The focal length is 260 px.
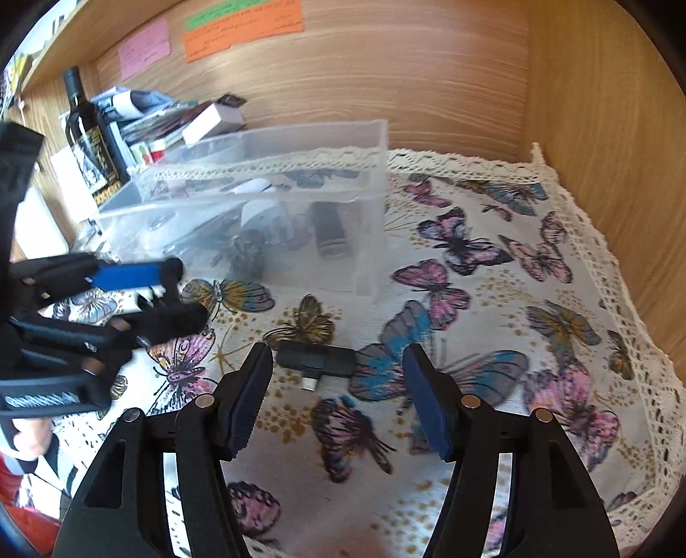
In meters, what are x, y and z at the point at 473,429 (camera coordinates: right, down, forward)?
(0.039, 0.041, 0.060)

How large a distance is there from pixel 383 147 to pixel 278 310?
0.414 feet

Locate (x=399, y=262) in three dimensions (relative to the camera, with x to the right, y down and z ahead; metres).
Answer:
(0.045, -0.016, 0.186)

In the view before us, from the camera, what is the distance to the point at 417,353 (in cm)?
10.2

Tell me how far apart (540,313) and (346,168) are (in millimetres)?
262

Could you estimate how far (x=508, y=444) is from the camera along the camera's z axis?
0.058m

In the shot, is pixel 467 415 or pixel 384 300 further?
pixel 384 300

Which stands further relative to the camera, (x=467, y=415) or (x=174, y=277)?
(x=174, y=277)

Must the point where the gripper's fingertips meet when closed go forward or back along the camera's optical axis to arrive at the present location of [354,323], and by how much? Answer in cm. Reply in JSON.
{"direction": "forward", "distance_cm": 2.6}

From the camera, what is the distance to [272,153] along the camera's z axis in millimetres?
294

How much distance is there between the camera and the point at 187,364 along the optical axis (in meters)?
0.142

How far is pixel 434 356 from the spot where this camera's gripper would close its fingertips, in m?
0.053

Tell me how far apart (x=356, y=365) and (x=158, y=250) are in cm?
17.4

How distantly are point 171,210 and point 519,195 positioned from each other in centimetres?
33.2

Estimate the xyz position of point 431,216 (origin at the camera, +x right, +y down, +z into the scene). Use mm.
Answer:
(85, -61, 221)

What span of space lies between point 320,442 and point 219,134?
40.1 centimetres

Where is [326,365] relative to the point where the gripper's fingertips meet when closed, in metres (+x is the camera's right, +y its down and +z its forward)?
(-0.006, 0.005, 0.002)

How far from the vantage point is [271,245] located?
0.150 metres

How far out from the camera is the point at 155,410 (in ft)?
0.387

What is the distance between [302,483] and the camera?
95mm

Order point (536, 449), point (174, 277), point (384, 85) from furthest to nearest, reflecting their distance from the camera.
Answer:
1. point (384, 85)
2. point (174, 277)
3. point (536, 449)

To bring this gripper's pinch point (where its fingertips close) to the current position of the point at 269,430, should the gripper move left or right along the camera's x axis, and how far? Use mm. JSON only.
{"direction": "left", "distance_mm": 34}

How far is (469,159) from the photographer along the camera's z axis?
270mm

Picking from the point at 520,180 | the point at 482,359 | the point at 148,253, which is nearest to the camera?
the point at 482,359

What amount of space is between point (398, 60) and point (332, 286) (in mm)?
324

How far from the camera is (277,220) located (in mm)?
135

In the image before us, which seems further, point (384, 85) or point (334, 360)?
point (384, 85)
